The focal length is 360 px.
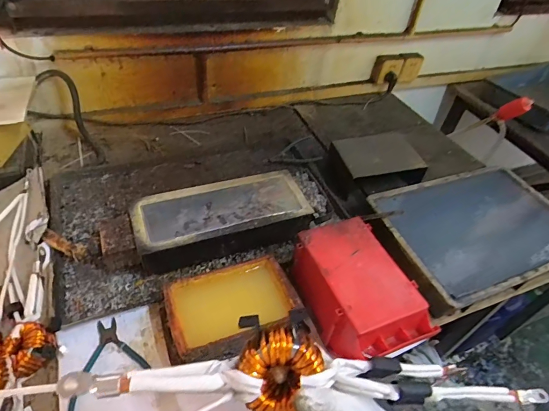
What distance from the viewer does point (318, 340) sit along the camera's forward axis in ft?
2.071

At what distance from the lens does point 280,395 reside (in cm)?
33.2

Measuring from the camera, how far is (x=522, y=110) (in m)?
1.256

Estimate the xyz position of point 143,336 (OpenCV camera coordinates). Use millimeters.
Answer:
(-220, 220, 609)

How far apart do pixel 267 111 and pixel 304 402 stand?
0.999 metres

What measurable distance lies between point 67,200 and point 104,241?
226 millimetres

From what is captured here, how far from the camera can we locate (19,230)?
71.3cm

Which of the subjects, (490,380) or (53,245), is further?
(490,380)

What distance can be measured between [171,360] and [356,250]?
1.184ft

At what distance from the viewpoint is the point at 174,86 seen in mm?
1062

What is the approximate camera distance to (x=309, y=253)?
62.5cm

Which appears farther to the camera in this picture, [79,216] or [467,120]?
[467,120]

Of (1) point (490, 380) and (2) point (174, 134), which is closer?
(2) point (174, 134)

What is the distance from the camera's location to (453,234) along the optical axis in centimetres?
119.4

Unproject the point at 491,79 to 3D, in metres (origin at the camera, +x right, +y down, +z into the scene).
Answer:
(0.836, -0.488, 1.403)

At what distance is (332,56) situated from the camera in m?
1.218

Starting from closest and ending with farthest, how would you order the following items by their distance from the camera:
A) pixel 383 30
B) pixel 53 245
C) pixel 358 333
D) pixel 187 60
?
1. pixel 358 333
2. pixel 53 245
3. pixel 187 60
4. pixel 383 30

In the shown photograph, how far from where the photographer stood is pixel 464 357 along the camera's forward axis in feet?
5.092

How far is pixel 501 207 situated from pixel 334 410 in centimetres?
92.8

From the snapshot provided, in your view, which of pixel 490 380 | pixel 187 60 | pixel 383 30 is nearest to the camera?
pixel 187 60

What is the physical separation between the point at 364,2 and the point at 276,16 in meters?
0.292

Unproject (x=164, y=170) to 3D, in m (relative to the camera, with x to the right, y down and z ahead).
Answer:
(-0.273, -0.086, 0.900)

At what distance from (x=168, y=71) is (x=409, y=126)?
2.591 feet
